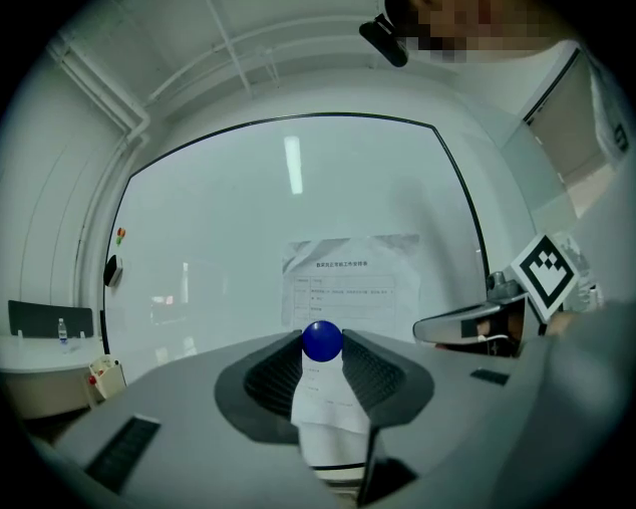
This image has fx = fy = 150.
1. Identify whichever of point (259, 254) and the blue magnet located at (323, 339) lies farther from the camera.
Point (259, 254)
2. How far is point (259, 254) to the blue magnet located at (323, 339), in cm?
19.5 centimeters
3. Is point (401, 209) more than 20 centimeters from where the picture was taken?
Yes
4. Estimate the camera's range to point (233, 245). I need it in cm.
25.8 centimeters
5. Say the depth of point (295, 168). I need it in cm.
28.5 centimeters
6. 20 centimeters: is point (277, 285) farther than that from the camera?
Yes
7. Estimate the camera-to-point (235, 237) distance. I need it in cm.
26.0 centimeters
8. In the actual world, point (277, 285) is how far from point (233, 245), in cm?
11.2 centimeters
